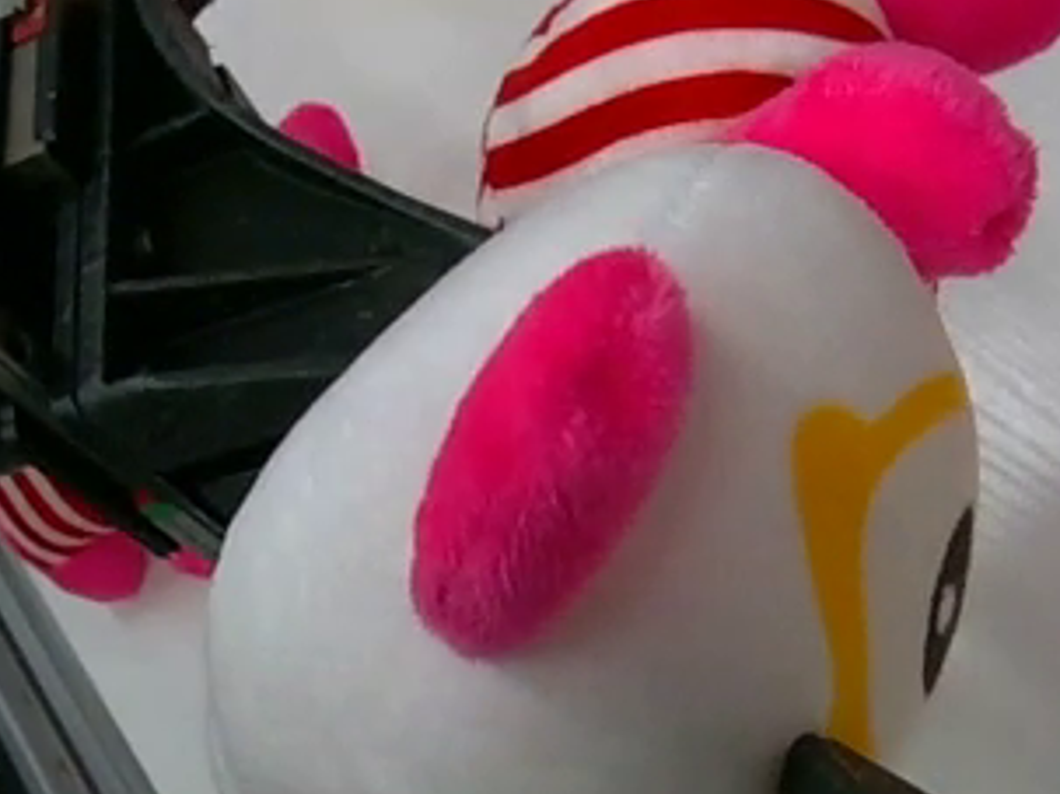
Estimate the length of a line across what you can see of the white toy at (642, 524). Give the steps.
Actual size ≈ 7.4 cm
Edge pixels: (360, 357), (926, 692)
Size in pixels = √((926 − 360)² + (692 − 357)²) = 658 px
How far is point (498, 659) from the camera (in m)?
0.134
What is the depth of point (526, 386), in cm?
12.7
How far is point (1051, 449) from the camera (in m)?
0.331
